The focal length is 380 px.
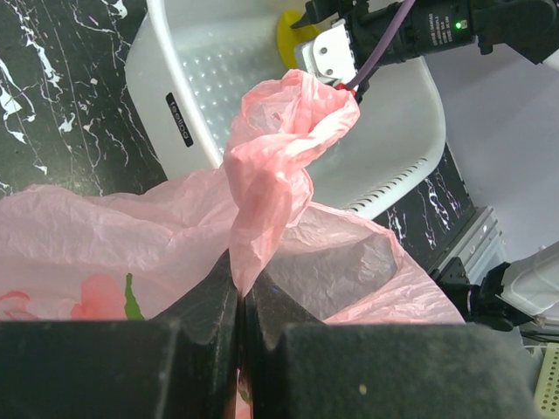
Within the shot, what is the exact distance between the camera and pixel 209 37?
1.475 ft

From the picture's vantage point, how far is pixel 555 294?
517 mm

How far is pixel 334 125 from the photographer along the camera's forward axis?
12.3 cm

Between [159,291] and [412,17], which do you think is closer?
[159,291]

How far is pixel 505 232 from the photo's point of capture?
86.9 centimetres

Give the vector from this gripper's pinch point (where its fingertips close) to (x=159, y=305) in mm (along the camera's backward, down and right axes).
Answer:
(-19, 25, -39)

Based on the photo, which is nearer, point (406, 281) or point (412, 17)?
point (406, 281)

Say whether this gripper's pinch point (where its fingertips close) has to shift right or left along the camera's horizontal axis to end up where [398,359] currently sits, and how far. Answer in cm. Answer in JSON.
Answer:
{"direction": "right", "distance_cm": 2.6}

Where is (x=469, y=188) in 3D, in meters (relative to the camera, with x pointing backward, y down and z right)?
(-0.869, -0.047, 0.418)

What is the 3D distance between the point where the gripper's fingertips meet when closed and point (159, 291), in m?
0.049

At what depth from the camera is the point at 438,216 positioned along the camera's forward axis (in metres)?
0.733

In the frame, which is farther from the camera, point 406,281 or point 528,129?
point 528,129

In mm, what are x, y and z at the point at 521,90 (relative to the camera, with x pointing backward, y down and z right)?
(-712, -214, 433)

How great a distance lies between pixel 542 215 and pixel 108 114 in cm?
82.7

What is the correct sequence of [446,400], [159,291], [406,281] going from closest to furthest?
[446,400] < [159,291] < [406,281]

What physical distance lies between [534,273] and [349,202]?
31.2cm

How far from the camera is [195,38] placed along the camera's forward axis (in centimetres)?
43.6

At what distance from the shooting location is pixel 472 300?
63.2cm

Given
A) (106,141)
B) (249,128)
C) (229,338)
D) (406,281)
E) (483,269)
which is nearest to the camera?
(229,338)

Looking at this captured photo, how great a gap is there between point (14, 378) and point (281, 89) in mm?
114

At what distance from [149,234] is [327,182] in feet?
1.198

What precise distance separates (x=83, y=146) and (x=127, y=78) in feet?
0.255

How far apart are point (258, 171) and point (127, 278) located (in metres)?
0.117

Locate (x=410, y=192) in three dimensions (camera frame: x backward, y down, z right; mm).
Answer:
(-686, -30, 230)

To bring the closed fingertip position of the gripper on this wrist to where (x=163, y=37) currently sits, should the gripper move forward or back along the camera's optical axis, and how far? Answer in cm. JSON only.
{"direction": "forward", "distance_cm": 10.7}

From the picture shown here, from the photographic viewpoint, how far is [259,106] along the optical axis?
0.405 ft

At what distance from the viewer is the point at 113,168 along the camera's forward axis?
0.361m
